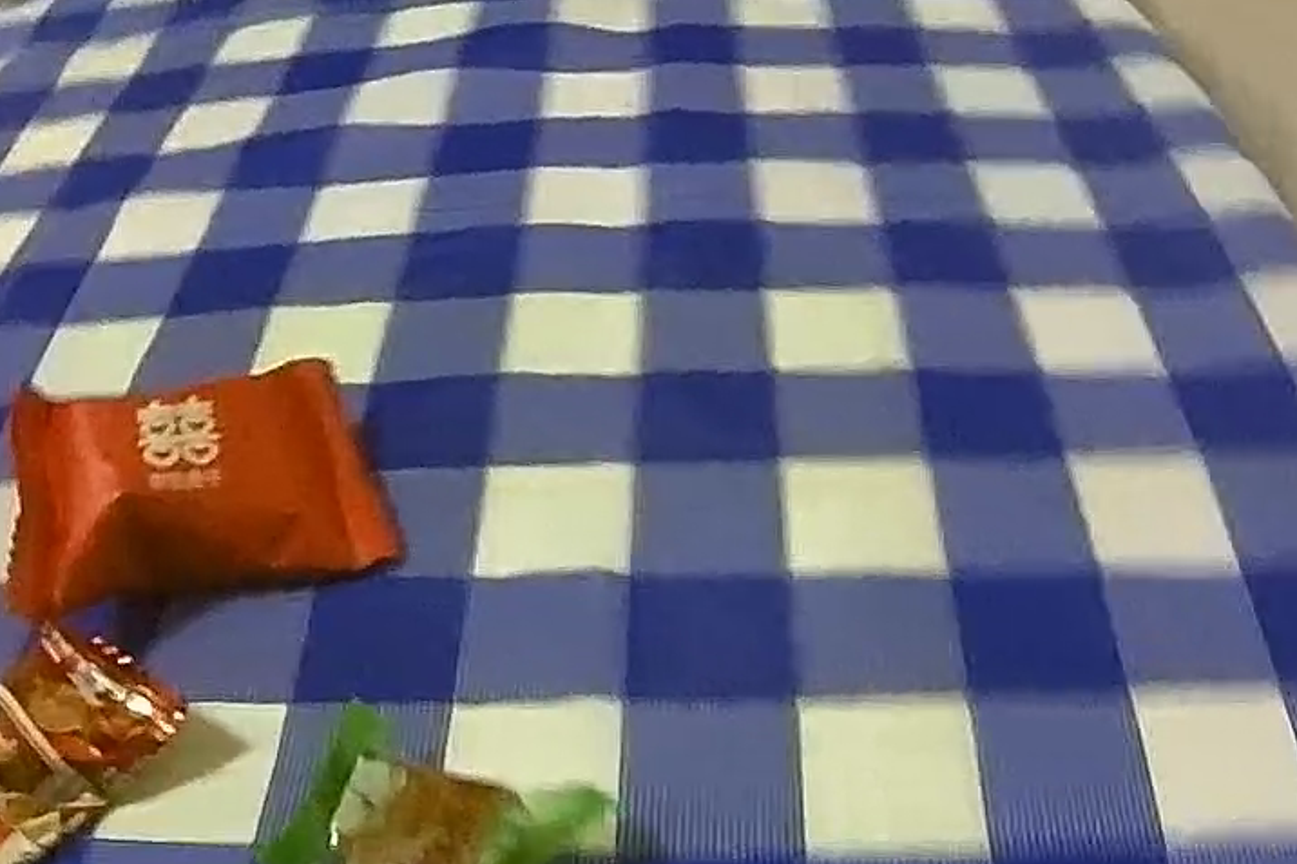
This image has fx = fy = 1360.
- Suppose a robot drags the green packet at [386, 837] a little to the right. Relative to the image, is that away from the centre or toward the centre?
- toward the centre
- If the robot turned its wrist camera as little as possible so that the red pillow-shaped packet at [236, 477] just slipped out of view, would it turn right or left?
- right
